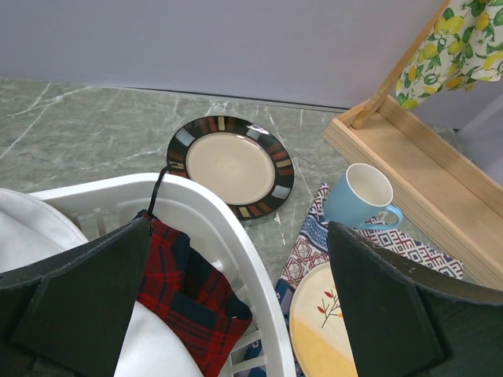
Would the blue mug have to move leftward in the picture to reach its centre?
yes

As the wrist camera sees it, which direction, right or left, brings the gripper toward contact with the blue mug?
right

